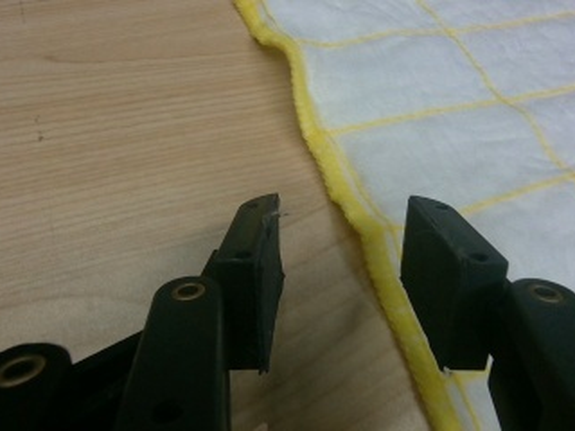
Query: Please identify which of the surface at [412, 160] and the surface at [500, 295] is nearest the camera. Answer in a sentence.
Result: Weighing the surface at [412, 160] against the surface at [500, 295] for camera distance, the nearer is the surface at [500, 295].
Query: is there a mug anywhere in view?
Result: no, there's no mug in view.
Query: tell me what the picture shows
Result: a black two-fingered gripper is over a wood-grain surface, with the yellow edge of a white cloth running between its fingers.
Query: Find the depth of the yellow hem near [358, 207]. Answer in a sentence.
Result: The depth at the yellow hem near [358, 207] is 13.1 centimetres.
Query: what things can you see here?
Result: there's a white cloth with yellow edging and lines, a wood-grain surface, and two black gripper fingers.
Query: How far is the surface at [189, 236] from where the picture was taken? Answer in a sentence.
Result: From where the picture was taken, the surface at [189, 236] is about 12.2 centimetres away.
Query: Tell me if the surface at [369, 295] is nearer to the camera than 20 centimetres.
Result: yes
